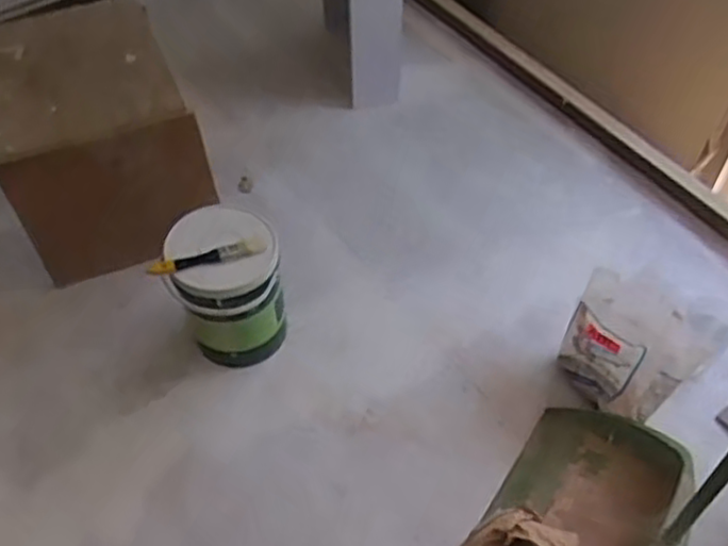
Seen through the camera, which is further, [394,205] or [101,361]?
[394,205]

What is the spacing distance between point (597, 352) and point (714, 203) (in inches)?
20.80

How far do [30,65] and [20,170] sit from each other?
195mm

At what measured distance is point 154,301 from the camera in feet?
4.343

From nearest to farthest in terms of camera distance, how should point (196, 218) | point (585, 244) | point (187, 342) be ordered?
point (196, 218), point (187, 342), point (585, 244)

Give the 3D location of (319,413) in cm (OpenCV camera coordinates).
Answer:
(-7.1, 22.7, 120.2)

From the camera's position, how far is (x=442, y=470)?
3.768 feet

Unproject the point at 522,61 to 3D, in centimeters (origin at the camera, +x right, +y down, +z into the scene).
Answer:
(35.8, -47.9, 174.4)

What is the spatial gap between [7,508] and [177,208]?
21.93 inches

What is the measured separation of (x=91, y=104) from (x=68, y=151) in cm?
8.4

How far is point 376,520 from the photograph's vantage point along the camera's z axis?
3.588 feet

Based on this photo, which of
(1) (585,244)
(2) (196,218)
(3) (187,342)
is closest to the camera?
(2) (196,218)

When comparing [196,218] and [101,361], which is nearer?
[196,218]

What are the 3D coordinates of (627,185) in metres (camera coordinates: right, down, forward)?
(0.524, -0.173, 1.518)

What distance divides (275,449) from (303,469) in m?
0.057

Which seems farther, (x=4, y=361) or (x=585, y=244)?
(x=585, y=244)

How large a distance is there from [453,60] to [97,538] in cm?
123.3

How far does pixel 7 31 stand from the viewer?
1.319 metres

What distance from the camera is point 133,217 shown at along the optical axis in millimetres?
1326

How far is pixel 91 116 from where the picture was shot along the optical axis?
121.4 centimetres

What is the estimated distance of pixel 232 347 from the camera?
1.209m

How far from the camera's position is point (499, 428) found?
1.200 m

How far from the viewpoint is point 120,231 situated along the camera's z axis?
133.1cm
